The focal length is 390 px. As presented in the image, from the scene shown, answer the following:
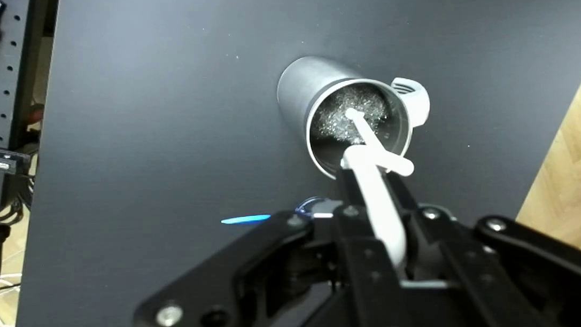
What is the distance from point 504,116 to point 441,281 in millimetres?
543

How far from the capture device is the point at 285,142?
1.773ft

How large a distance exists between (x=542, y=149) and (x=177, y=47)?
1.781 feet

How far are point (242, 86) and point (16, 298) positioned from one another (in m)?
1.416

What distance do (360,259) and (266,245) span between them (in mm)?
27

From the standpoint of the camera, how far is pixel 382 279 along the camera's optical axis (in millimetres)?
89

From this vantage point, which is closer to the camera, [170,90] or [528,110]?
[170,90]

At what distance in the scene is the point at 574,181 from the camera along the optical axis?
1473mm

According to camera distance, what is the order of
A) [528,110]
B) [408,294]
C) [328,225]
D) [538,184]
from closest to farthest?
1. [408,294]
2. [328,225]
3. [528,110]
4. [538,184]

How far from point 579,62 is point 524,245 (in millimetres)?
578

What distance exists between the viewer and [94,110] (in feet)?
1.649

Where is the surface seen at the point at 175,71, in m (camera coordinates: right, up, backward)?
(-0.146, 0.116, -0.497)

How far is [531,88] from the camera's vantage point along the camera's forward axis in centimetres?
55.1

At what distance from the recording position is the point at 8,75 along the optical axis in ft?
1.561

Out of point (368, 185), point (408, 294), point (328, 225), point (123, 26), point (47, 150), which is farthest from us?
point (47, 150)

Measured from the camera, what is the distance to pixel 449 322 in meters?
0.084

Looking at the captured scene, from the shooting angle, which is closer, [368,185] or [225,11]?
[368,185]

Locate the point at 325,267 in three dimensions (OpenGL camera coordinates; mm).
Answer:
(11, -33, -124)

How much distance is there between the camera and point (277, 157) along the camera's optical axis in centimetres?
54.7

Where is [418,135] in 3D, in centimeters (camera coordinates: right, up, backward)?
(18.3, 4.0, -55.7)

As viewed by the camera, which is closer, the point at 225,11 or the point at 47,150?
the point at 225,11

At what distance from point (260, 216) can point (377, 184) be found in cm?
43.1

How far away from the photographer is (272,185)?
559 millimetres
